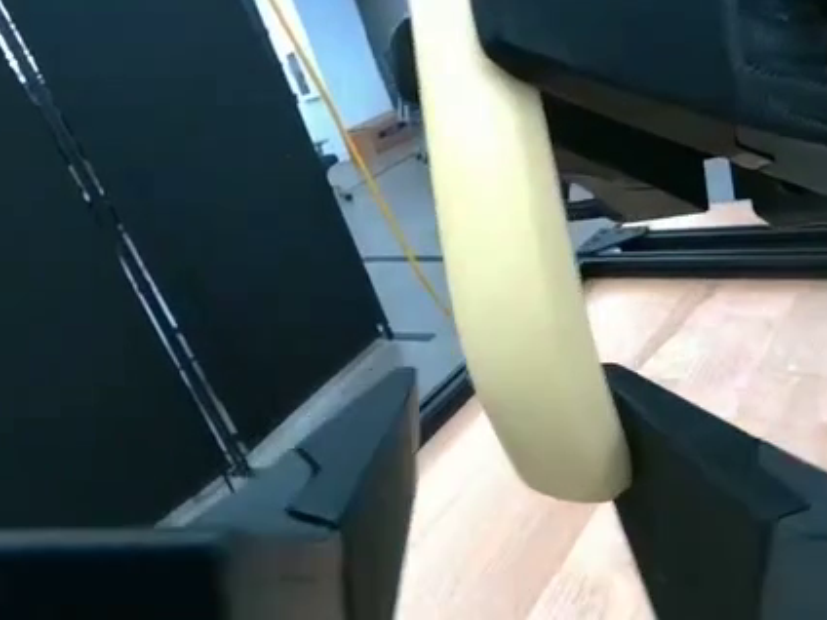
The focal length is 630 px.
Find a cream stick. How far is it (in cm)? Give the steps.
Position in the image: (506, 252)
Edge pixels: (437, 226), (560, 196)
Size in pixels = √((560 − 437)² + (226 − 196)²) = 127 px
True size ≈ 1.7 cm
Depth = focal length × true size ÷ size in pixels = 630 × 1.7 ÷ 127 = 8.4 cm
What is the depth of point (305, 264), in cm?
227.2
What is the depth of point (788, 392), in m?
0.400
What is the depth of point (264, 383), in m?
2.112
